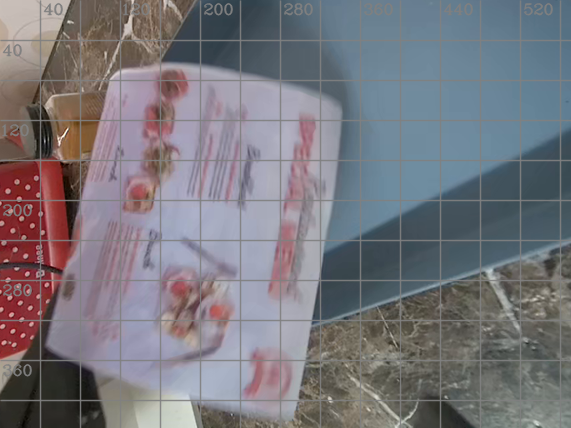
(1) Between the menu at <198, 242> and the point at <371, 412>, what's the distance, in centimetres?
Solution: Taking depth into account, the menu at <198, 242> and the point at <371, 412> are 15.5 cm apart.
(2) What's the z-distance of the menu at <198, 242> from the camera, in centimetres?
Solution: In camera coordinates, the menu at <198, 242> has a depth of 20.3 cm.
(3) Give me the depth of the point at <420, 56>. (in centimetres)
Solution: The point at <420, 56> lies at roughly 21.5 cm from the camera.
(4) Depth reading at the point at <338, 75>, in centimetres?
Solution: The camera is separated from the point at <338, 75> by 24.5 cm.
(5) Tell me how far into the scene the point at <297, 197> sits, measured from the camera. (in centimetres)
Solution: The camera depth at the point at <297, 197> is 21.6 cm.
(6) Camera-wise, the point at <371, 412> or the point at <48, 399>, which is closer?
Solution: Of the point at <371, 412> and the point at <48, 399>, the lower depth value goes to the point at <48, 399>.
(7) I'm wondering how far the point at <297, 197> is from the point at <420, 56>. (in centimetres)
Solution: Between the point at <420, 56> and the point at <297, 197>, the distance is 8.3 cm.
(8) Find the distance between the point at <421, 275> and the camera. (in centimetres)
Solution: From where the picture was taken, the point at <421, 275> is about 21.2 cm away.
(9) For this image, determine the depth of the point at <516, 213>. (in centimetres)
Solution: The point at <516, 213> lies at roughly 20.5 cm from the camera.
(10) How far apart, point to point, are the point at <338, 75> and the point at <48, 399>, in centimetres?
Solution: distance from the point at <338, 75> to the point at <48, 399> is roughly 21.0 cm
